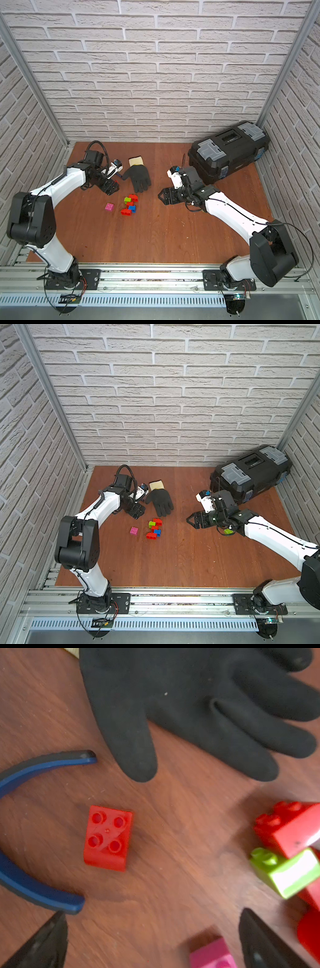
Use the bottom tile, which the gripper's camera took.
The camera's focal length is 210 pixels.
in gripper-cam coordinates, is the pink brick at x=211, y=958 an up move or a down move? down
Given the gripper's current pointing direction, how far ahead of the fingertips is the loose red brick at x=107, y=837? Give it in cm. 6.4 cm
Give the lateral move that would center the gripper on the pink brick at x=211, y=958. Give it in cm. right by 4.2 cm
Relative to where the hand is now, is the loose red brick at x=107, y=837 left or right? left
